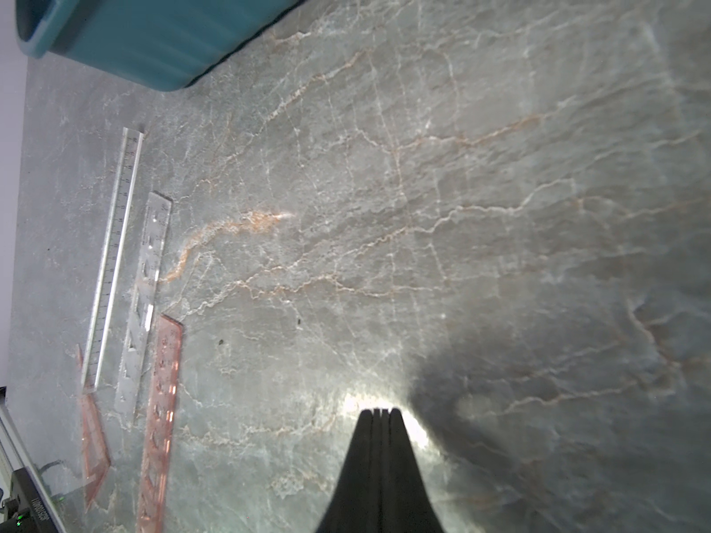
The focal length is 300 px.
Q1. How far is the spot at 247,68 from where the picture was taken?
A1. Approx. 16.3cm.

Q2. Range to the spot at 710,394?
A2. Approx. 6.5cm.

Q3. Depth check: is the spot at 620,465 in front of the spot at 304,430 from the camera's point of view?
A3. Yes.

